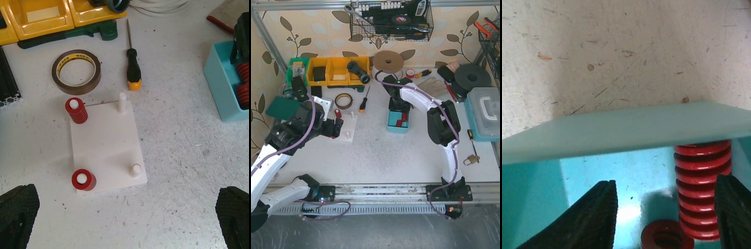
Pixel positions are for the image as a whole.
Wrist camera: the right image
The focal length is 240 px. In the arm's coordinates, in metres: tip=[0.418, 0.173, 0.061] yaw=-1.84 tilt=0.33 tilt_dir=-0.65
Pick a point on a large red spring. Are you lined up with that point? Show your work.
Large red spring: pixel (702, 191)
Going straight down, the gripper lands at: (653, 152)
Offset right in the picture ≈ 0.020 m
Offset up in the picture ≈ -0.010 m
Picture right, in the arm's axes = (cos(yaw), sin(yaw)) = (cos(-1.84), sin(-1.84)) = (-0.266, -0.964)
Picture up, in the arm's axes = (-sin(yaw), cos(yaw)) = (0.964, -0.266)
Move = offset right · picture right + offset up · picture up = 0.020 · (-0.266, -0.964) + (-0.010) · (0.964, -0.266) = (-0.015, -0.017) m
Goal = tip + move = (0.418, 0.173) + (-0.015, -0.017) = (0.403, 0.156) m
Distance to move = √((-0.015)² + (-0.017)²) = 0.023 m
Lined up (within 0.02 m)? 0.023 ≥ 0.02, so no
